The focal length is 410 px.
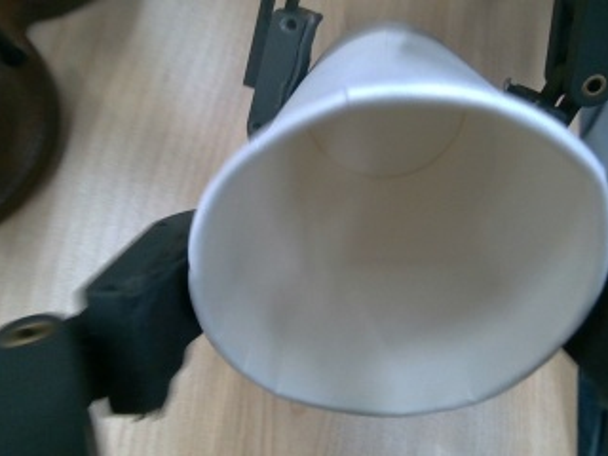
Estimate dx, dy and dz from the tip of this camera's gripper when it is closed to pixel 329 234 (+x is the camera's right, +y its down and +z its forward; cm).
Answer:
(-0.8, -0.5, 0.2)

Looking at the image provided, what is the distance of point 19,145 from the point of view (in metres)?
0.157

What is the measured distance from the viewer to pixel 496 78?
0.682 feet

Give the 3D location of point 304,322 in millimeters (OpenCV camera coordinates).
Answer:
(0, 22, 95)

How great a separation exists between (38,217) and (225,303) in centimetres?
12.0

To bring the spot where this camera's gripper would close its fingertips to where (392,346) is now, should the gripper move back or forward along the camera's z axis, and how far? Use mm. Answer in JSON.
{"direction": "back", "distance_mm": 19}

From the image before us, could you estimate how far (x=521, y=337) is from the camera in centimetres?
8.0

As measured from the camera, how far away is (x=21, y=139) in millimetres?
157

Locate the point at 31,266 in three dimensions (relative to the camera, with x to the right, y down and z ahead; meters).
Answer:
(-0.103, 0.015, 0.158)

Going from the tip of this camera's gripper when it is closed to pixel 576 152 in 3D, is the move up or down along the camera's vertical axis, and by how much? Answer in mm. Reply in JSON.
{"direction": "up", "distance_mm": 17}

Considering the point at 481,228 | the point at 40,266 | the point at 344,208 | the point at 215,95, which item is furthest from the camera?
the point at 215,95

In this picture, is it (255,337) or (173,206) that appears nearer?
(255,337)

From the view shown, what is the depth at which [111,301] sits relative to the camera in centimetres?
6.3

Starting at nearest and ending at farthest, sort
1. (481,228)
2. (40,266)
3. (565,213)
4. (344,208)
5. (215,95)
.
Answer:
(565,213) → (481,228) → (344,208) → (40,266) → (215,95)

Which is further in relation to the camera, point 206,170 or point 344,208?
point 206,170

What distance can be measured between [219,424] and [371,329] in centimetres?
9.1

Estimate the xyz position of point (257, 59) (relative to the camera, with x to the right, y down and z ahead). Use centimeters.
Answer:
(-1.1, -3.8, 9.4)

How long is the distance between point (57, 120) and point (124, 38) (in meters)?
0.047

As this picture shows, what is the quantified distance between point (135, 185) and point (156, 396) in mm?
121

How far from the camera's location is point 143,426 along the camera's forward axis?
0.152 metres

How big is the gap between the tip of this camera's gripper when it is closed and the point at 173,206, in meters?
0.092

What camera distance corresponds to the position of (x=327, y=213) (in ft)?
0.383

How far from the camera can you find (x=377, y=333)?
96mm

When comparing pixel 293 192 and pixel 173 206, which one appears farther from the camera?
pixel 173 206

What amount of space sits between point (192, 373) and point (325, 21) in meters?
0.170

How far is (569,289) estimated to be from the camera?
0.072 m

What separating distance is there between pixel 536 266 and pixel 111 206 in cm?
15.2
